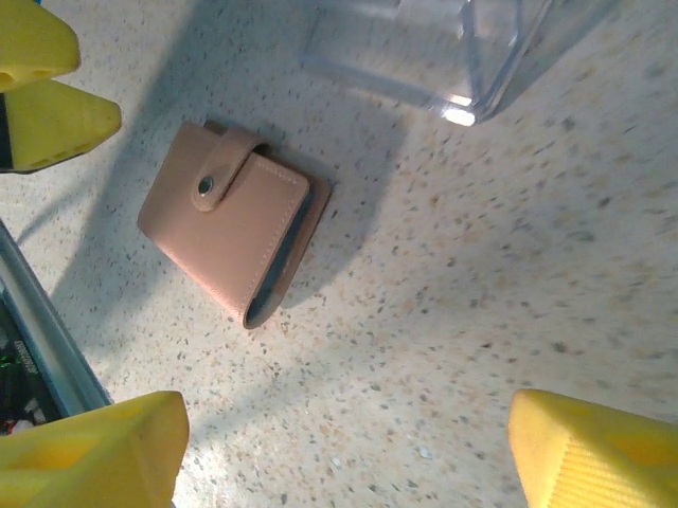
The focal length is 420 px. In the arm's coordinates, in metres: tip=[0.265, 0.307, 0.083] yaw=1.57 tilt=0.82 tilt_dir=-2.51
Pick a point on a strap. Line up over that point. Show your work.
Strap: at (234, 147)
Spot straight below the gripper: (451, 379)
Error right in the picture ≈ -0.092 m
Error up in the picture ≈ 0.106 m
Picture right, in the arm's axes = (cos(yaw), sin(yaw)) = (cos(1.57), sin(1.57)) = (0.001, 1.000)
Picture up, in the arm's axes = (-sin(yaw), cos(yaw)) = (-1.000, 0.001)
Move = error right × picture right + error up × picture up = -0.092 × (0.001, 1.000) + 0.106 × (-1.000, 0.001) = (-0.106, -0.092) m
Goal = tip + move = (0.265, 0.307) + (-0.106, -0.092) = (0.159, 0.215) m
Length of the move = √((-0.106)² + (-0.092)²) = 0.140 m
Lined up before the move (within 0.02 m)? 0.140 ≥ 0.02, so no
